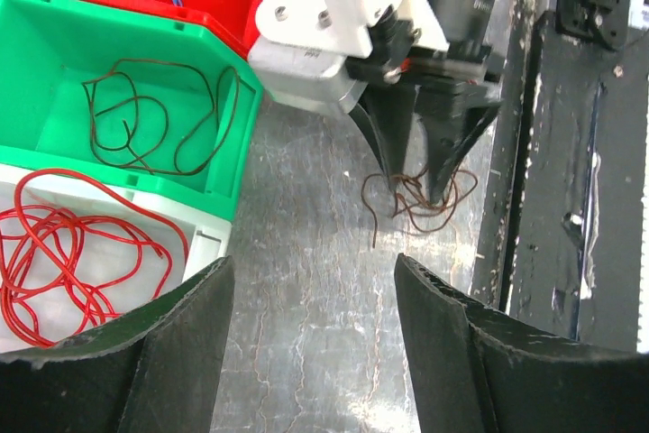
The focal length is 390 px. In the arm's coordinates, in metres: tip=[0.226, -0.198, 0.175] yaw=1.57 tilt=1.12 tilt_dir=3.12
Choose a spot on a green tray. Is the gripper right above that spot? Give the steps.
Green tray: pixel (12, 116)
Going straight down, the gripper lands at: (305, 291)
Offset right in the picture ~ -0.215 m
Offset up in the picture ~ 0.121 m
Picture right, in the arm's axes = (cos(yaw), sin(yaw)) = (cos(1.57), sin(1.57)) = (0.001, 1.000)
Picture up, in the arm's axes = (-sin(yaw), cos(yaw)) = (-1.000, 0.001)
Move = offset right * picture right + offset up * picture up = -0.215 * (0.001, 1.000) + 0.121 * (-1.000, 0.001) = (-0.121, -0.215) m
Goal = tip + move = (0.226, -0.198) + (-0.121, -0.215) = (0.105, -0.413) m
Distance to move = sqrt((-0.121)**2 + (-0.215)**2) = 0.247 m
Lined up (within 0.02 m)? 0.247 >= 0.02, so no
